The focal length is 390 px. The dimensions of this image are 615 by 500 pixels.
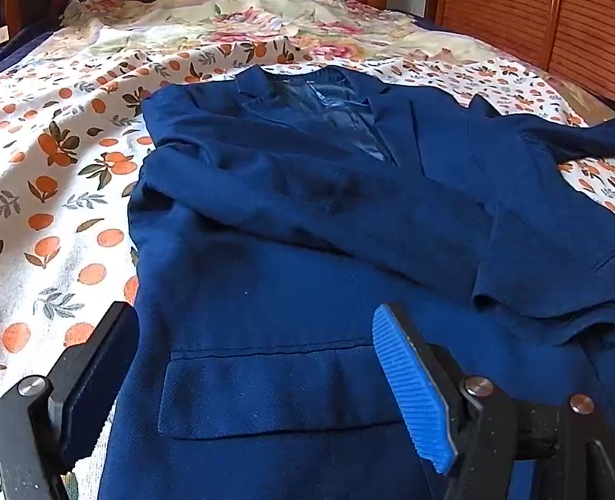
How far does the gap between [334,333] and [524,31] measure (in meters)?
1.264

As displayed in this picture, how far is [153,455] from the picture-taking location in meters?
0.123

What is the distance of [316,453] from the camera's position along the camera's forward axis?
13.5 centimetres

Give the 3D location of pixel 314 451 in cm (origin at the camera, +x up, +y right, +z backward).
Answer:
(-7.8, 0.5, -13.5)

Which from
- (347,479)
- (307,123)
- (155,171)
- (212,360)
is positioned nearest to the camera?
(347,479)

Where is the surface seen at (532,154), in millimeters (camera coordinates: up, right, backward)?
(96, 251, -368)

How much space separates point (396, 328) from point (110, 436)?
11.5 centimetres

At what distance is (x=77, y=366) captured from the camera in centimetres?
7.5

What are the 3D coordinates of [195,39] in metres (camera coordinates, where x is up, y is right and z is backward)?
(0.471, -0.242, -0.753)

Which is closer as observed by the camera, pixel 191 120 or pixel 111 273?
pixel 111 273

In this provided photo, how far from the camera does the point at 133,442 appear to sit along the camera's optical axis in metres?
0.125

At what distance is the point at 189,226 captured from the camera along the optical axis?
0.226 meters

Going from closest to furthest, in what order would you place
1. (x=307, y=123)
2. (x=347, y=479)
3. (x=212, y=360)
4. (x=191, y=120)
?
(x=347, y=479)
(x=212, y=360)
(x=191, y=120)
(x=307, y=123)

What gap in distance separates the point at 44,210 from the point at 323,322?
218 millimetres

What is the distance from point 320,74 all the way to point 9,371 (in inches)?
20.59

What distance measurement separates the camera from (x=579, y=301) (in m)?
0.209

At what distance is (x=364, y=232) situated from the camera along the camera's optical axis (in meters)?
0.248

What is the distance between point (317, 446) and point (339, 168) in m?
0.219

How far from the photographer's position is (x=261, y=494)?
11.8 cm

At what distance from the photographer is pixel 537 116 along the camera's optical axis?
44.4 cm

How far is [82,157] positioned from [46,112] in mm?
162

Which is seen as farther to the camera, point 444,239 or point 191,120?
point 191,120
